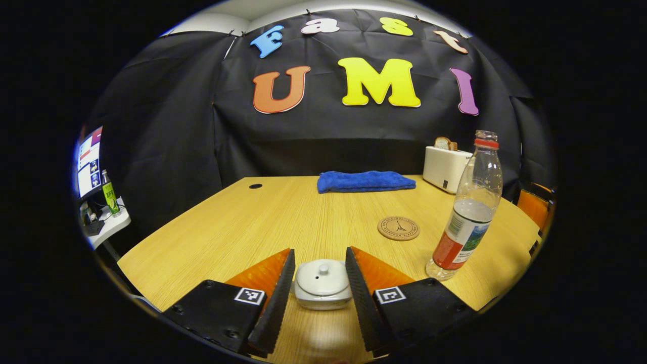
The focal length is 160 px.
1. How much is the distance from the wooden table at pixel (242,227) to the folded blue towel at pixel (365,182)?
~394 millimeters.
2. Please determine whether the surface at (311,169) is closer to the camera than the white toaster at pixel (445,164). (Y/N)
N.
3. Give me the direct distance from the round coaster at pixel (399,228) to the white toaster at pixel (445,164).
~352 millimeters.
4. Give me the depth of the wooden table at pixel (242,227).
~316 millimeters.
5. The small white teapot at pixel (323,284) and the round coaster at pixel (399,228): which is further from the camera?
The round coaster.
